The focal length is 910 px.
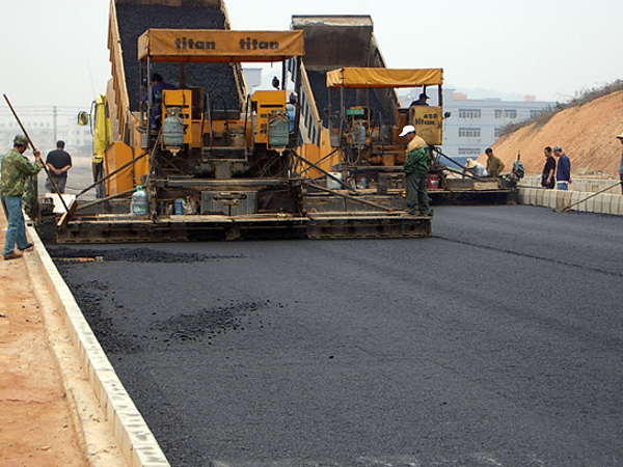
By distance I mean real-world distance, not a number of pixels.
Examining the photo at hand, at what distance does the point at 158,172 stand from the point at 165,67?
3120mm

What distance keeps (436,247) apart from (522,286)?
281 cm

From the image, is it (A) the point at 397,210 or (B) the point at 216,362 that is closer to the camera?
(B) the point at 216,362

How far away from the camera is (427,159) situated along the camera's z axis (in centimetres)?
1222

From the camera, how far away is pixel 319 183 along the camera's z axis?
1764cm

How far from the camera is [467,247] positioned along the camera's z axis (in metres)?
10.3

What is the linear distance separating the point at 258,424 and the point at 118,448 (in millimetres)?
670

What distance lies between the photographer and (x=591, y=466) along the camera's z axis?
11.6ft

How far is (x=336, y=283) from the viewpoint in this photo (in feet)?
25.7

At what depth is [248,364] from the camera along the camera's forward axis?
5.10m

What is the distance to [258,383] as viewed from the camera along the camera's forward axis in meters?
4.71

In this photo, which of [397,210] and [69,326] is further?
[397,210]

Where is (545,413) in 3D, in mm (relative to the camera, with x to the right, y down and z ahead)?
(1084, 834, 4191)

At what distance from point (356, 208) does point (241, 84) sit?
3.06 meters

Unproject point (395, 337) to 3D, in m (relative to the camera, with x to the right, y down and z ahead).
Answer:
(0.53, 0.66, 5.72)

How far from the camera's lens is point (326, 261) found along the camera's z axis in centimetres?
927

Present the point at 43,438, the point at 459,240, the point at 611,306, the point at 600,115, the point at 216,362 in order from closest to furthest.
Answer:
the point at 43,438
the point at 216,362
the point at 611,306
the point at 459,240
the point at 600,115

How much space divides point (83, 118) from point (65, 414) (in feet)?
46.4

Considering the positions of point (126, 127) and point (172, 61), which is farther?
point (126, 127)

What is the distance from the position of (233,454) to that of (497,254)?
6415 mm

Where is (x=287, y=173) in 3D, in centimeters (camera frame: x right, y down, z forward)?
(-31, -77, 1168)

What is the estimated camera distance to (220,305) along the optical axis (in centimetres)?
683

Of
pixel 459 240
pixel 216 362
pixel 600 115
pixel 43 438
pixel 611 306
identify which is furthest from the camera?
pixel 600 115
